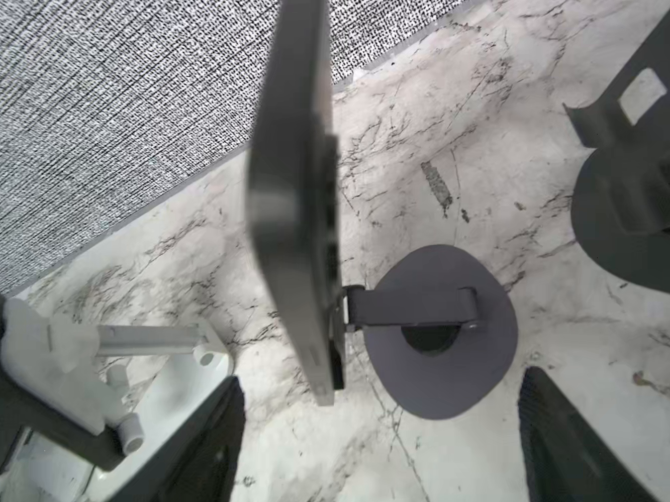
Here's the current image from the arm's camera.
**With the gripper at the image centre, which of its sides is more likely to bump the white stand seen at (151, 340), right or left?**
left

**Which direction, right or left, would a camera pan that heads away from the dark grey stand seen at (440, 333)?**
left

